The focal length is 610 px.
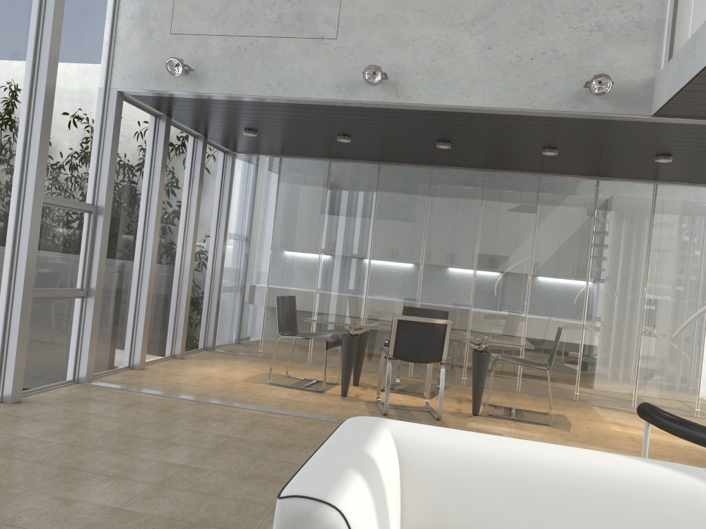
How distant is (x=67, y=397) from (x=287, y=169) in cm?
416

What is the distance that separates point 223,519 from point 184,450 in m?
1.09

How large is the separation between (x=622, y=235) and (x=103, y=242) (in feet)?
18.9

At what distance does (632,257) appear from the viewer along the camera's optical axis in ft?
23.9

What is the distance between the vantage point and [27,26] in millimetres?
4579

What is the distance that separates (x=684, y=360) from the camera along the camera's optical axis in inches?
280

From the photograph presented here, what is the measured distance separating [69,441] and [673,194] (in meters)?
6.78

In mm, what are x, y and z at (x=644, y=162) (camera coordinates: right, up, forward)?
(2988, 1050, 6273)

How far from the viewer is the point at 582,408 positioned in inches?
270

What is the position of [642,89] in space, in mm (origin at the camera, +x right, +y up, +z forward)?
(2225, 1345, 4704)

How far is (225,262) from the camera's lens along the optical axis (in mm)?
8268

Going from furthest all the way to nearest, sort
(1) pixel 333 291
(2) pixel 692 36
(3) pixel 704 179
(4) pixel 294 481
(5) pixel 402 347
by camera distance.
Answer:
(1) pixel 333 291, (3) pixel 704 179, (5) pixel 402 347, (2) pixel 692 36, (4) pixel 294 481

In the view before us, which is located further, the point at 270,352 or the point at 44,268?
the point at 270,352

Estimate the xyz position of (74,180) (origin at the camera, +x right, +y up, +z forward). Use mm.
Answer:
(-2405, 730, 5285)

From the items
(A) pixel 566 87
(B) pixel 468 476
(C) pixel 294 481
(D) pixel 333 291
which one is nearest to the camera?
(C) pixel 294 481

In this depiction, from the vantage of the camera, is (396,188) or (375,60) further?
(396,188)

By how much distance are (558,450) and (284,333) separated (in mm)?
4646

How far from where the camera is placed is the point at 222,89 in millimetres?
5366

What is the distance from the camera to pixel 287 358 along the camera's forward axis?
317 inches

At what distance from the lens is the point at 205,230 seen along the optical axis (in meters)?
7.92

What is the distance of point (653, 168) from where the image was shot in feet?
21.4

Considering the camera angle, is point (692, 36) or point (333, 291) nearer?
point (692, 36)

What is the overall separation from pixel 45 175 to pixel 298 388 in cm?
312
